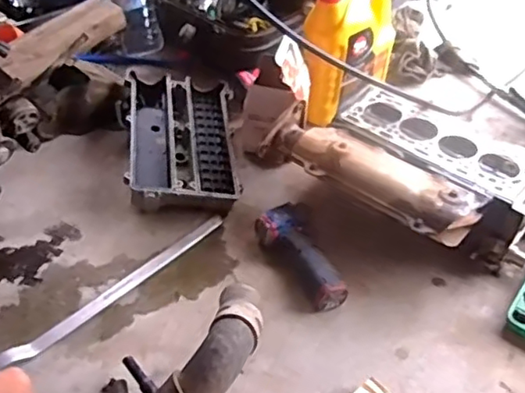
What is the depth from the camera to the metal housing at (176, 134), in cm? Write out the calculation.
Edge pixels: (186, 76), (186, 208)
True span parallel to the image plane ≈ 26.4 cm
Span in pixels = 208 - 76 = 132 px
Focal length ≈ 600 px
Distance = focal length * true span / span in pixels = 600 * 26.4 / 132 = 120.0 cm
